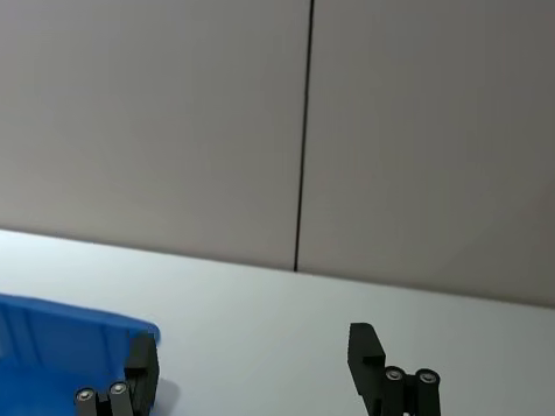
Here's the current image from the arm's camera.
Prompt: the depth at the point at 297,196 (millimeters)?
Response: 534 millimeters

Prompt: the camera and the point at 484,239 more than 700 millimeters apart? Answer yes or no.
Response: no

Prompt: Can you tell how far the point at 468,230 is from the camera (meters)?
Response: 0.507 meters

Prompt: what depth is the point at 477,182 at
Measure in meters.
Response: 0.484 meters

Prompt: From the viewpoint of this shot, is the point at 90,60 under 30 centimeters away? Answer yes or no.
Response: no

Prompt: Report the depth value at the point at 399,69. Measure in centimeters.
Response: 45.6 centimeters

